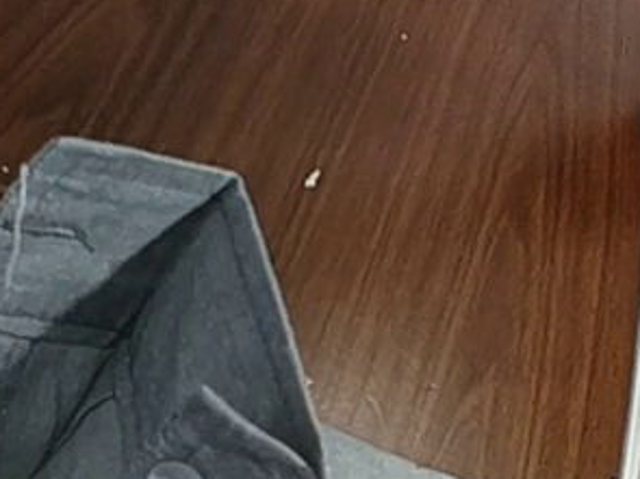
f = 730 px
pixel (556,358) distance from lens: 0.301 m.
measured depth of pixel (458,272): 0.290 m.
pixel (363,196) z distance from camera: 0.280 m.
